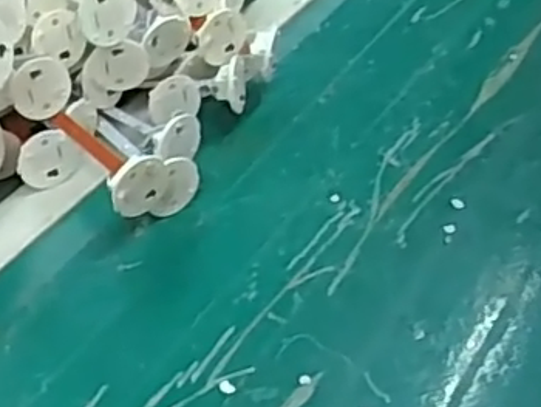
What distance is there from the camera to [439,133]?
616 millimetres

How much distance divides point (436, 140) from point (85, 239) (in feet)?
0.826

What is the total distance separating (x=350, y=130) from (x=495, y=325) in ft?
0.589

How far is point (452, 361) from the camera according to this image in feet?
1.557

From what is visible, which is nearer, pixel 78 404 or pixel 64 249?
pixel 78 404

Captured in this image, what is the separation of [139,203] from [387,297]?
152mm

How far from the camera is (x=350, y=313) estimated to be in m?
0.495

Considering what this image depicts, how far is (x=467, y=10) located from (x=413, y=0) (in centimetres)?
4.4

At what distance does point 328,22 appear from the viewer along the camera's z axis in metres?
0.694

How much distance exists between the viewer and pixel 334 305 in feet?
1.632

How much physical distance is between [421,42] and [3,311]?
0.389 m

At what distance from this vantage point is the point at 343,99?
632mm

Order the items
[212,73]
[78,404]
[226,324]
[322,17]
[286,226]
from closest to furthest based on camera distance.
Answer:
[78,404] → [226,324] → [286,226] → [212,73] → [322,17]

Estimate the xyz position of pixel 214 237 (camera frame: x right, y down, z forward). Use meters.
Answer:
(-0.035, 0.021, 0.529)

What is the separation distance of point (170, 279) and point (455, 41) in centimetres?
32.5

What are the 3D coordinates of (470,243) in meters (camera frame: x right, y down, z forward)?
(0.122, 0.025, 0.550)

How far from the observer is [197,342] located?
473mm

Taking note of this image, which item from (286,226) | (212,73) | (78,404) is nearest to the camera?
(78,404)

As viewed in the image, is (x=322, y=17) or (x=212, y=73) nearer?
(x=212, y=73)

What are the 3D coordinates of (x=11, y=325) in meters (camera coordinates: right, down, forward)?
(-0.140, 0.066, 0.463)

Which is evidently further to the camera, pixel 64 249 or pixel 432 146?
pixel 432 146

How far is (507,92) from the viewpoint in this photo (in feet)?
2.145

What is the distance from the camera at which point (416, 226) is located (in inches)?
21.75
